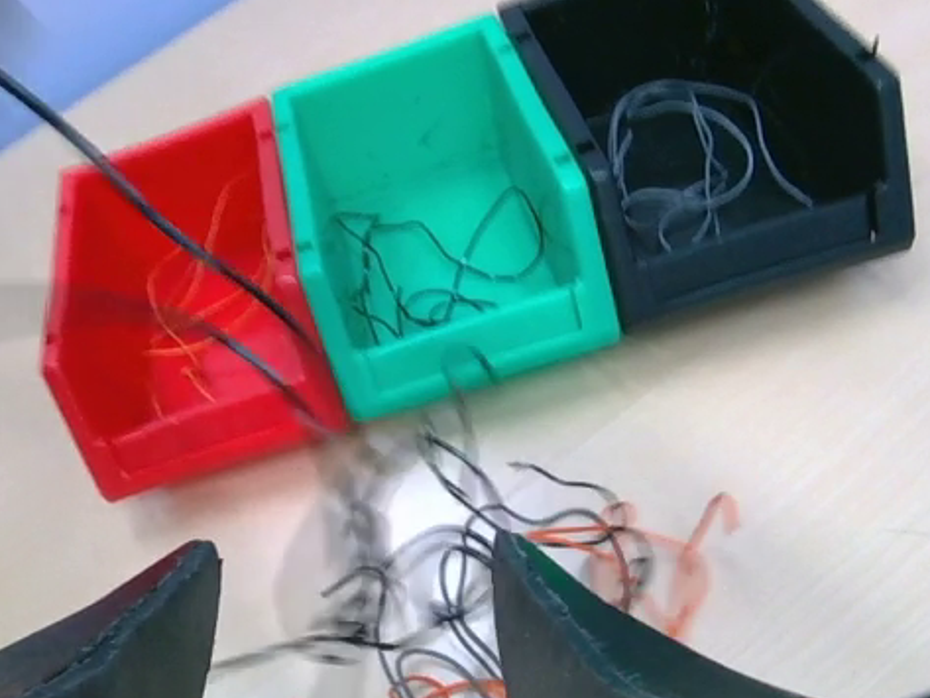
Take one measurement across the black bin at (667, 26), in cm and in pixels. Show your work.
Actual size ≈ 12.0 cm
Edges: (578, 161), (890, 71)
Apparent size = √((890 - 578)² + (161 - 71)²) = 325 px
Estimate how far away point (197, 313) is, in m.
0.44
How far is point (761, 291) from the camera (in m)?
0.32
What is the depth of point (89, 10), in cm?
61.9
